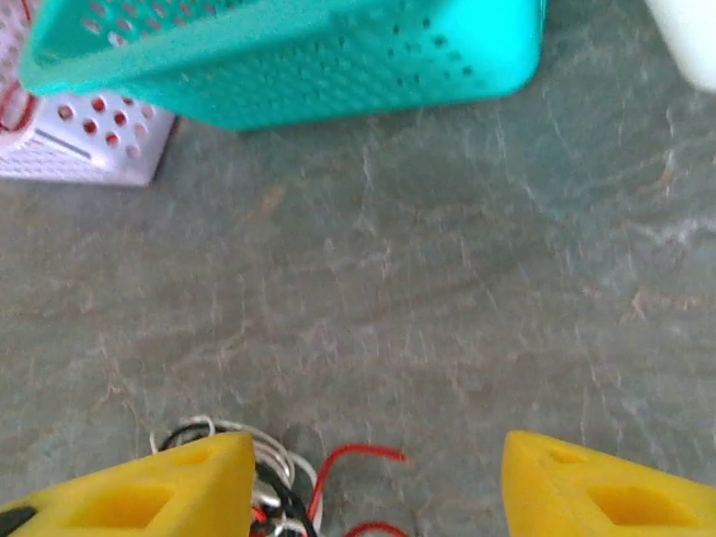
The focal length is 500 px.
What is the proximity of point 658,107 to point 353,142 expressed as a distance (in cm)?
14.3

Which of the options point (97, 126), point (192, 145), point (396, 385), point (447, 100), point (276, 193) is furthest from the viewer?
point (192, 145)

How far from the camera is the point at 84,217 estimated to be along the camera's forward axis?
371mm

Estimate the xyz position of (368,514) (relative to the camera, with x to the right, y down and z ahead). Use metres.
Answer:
(0.005, 0.102, 0.205)

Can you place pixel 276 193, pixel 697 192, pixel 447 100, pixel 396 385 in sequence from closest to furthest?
pixel 697 192 → pixel 396 385 → pixel 447 100 → pixel 276 193

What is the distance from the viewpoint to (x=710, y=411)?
0.159 meters

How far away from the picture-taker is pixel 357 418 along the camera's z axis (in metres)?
0.220

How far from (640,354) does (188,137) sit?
296mm

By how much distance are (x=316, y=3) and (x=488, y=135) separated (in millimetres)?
107

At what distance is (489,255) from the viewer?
21.2cm

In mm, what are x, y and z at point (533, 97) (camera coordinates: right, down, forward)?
(80, -78, 222)

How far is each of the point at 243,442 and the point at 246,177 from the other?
0.233m

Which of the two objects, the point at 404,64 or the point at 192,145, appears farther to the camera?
the point at 192,145

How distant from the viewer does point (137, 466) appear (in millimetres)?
76

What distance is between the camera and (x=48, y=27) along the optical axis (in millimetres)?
269

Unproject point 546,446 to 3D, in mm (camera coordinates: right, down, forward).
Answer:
(31, 30, 81)

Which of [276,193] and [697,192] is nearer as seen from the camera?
[697,192]

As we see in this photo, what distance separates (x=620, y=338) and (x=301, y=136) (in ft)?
0.646

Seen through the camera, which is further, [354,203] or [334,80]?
[354,203]

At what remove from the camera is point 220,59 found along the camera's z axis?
179 millimetres

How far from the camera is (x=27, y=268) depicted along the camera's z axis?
15.34 inches

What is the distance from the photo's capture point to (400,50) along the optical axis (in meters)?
0.188

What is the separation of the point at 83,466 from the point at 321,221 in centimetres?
20.4
